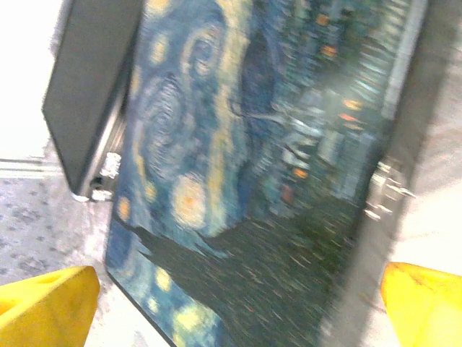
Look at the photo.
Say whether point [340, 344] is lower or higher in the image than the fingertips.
lower
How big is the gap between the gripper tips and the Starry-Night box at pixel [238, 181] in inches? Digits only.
2.1
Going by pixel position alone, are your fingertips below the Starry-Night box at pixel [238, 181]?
yes
